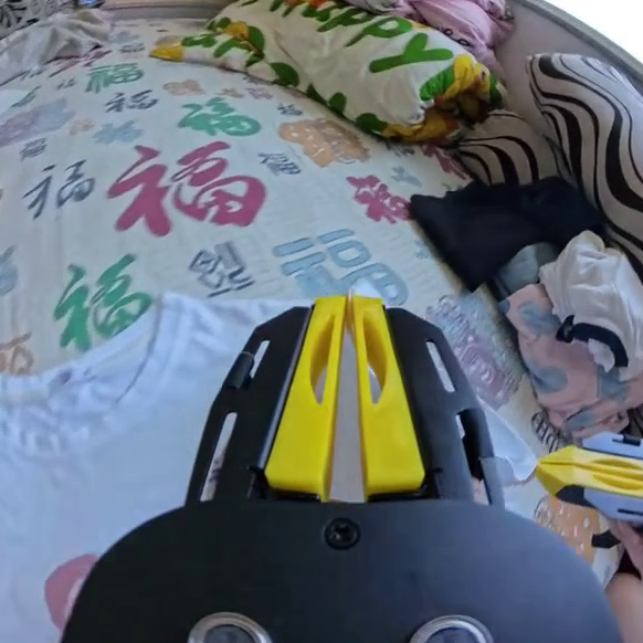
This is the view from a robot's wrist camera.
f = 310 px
### Taking depth into account, what's the distance between the spot at (84, 309) and the spot at (238, 238)? A rough figure will do.
Straight line: 20 cm.

### The spot at (408, 255) — depth? A rough figure will do.
47 cm or so.

### Which lies at a shorter distance from the camera: the spot at (367, 40) or the spot at (238, 238)?
The spot at (238, 238), I think.

### Give me the direct distance from the spot at (424, 118) to the spot at (601, 99). A rough figure will do.
Roughly 44 cm in a straight line.

